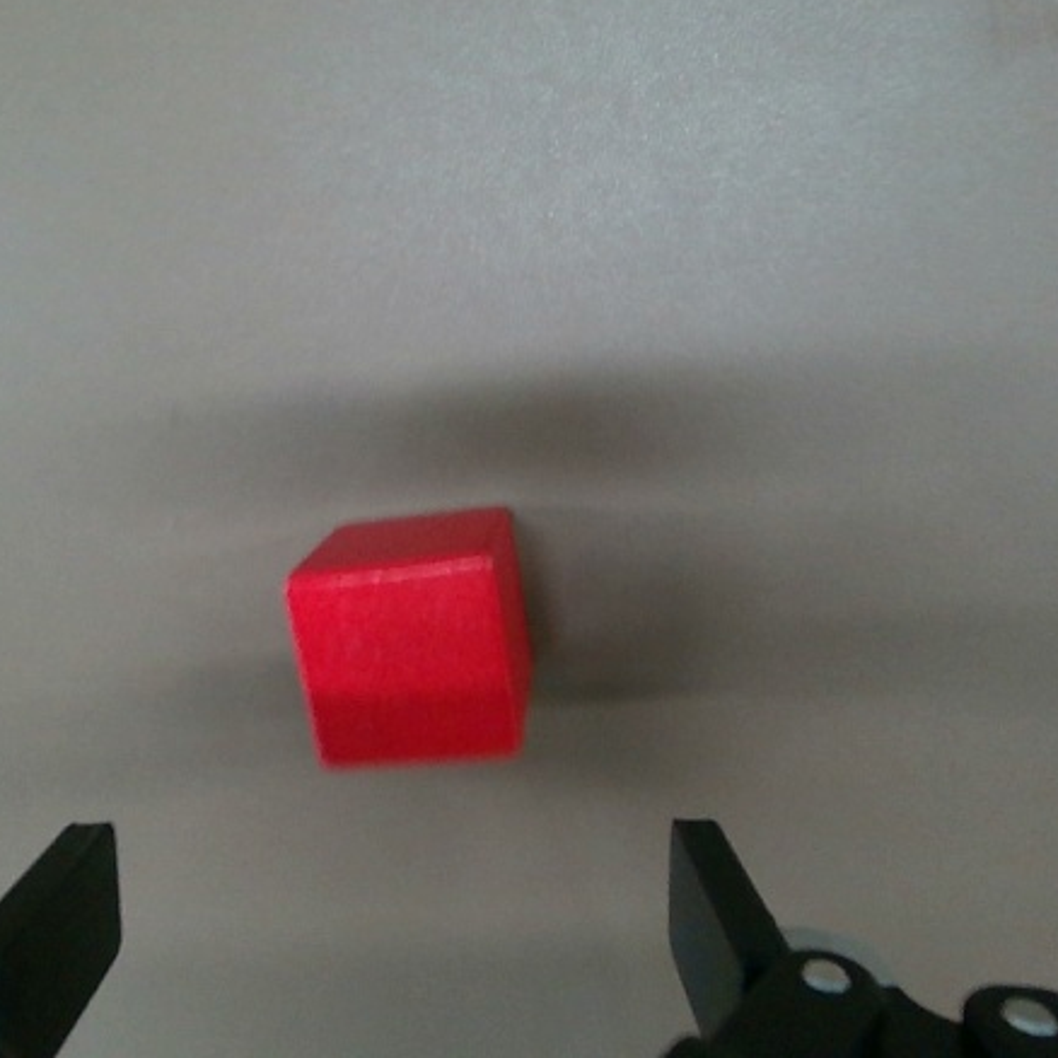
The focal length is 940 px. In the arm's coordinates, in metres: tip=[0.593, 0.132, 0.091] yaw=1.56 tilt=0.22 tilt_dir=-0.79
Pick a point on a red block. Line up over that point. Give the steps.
Red block: pixel (407, 605)
Going straight down, the gripper lands at: (440, 716)
Offset right in the picture ≈ -0.007 m
Offset up in the picture ≈ 0.026 m
Picture right, in the arm's axes = (cos(yaw), sin(yaw)) = (cos(1.56), sin(1.56)) = (0.011, 1.000)
Picture up, in the arm's axes = (-sin(yaw), cos(yaw)) = (-1.000, 0.011)
Move = offset right * picture right + offset up * picture up = -0.007 * (0.011, 1.000) + 0.026 * (-1.000, 0.011) = (-0.026, -0.007) m
Goal = tip + move = (0.593, 0.132) + (-0.026, -0.007) = (0.567, 0.125) m
Length of the move = sqrt((-0.026)^2 + (-0.007)^2) = 0.027 m
Lined up before moving (within 0.02 m)? 0.027 >= 0.02, so no
